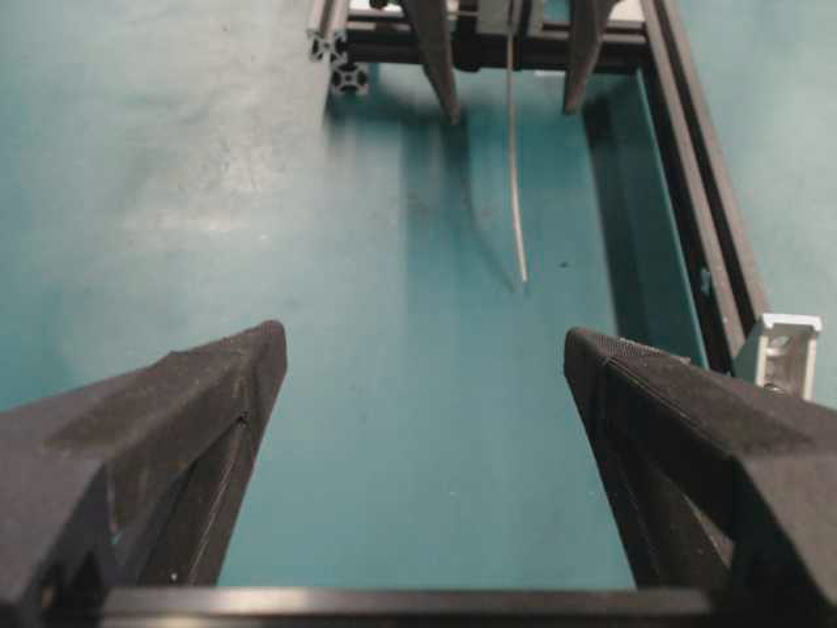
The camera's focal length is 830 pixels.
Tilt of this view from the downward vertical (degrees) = 39
